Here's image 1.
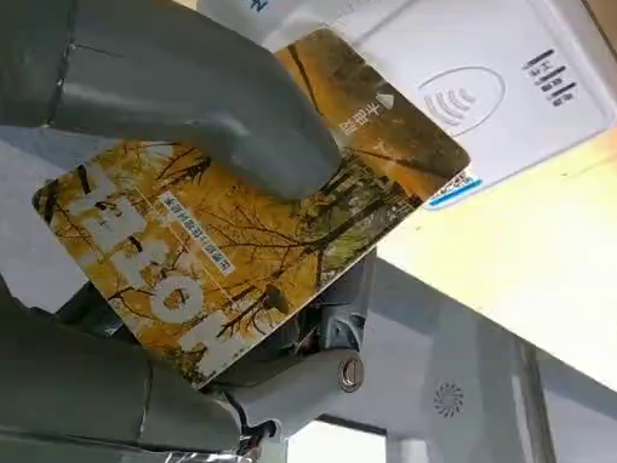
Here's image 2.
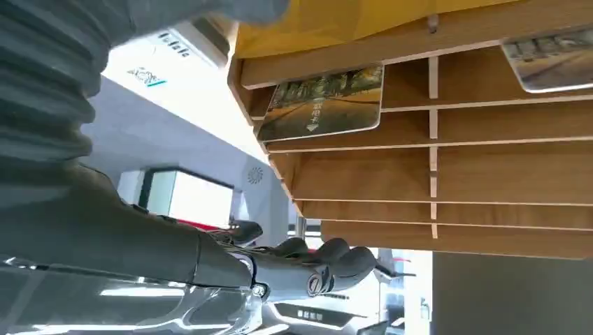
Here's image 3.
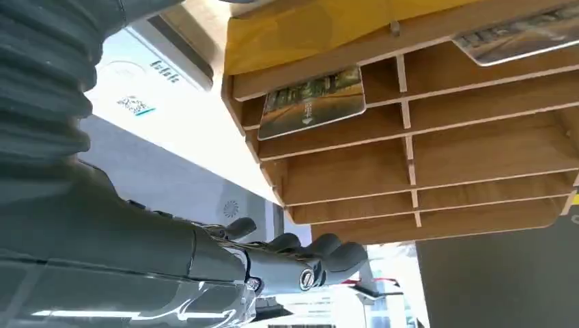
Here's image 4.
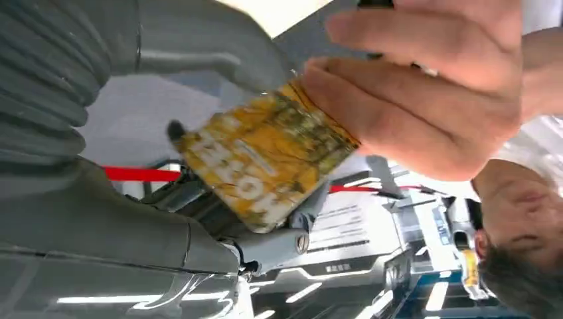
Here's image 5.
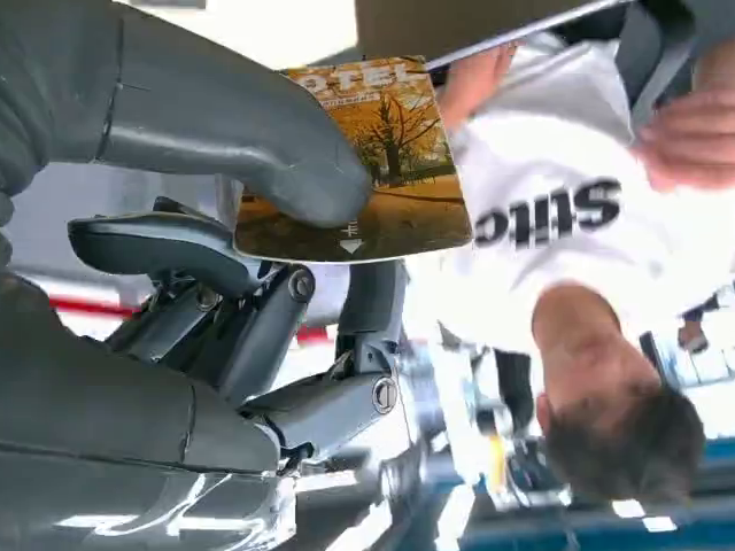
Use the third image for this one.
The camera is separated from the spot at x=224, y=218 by 150.6 centimetres.
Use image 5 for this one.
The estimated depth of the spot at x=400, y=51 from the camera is 26.0 centimetres.
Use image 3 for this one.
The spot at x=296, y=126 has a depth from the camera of 14.1 centimetres.
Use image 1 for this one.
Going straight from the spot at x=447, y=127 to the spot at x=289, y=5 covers 6.6 centimetres.
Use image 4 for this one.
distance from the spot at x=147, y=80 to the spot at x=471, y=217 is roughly 198.7 centimetres
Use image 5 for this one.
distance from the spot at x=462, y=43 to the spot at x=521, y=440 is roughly 177.6 centimetres
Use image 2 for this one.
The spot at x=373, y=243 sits 25.2 centimetres from the camera.
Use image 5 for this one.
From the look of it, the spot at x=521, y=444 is 182.7 centimetres from the camera.
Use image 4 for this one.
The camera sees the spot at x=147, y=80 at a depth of 179.4 centimetres.
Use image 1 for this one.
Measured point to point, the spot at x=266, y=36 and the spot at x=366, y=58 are 2.9 centimetres apart.
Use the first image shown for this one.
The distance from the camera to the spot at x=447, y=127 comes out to 17.2 centimetres.
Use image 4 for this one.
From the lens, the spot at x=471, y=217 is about 141.6 centimetres away.
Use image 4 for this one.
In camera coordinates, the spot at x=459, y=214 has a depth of 142.7 centimetres.
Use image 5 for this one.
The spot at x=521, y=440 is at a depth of 179.7 centimetres.
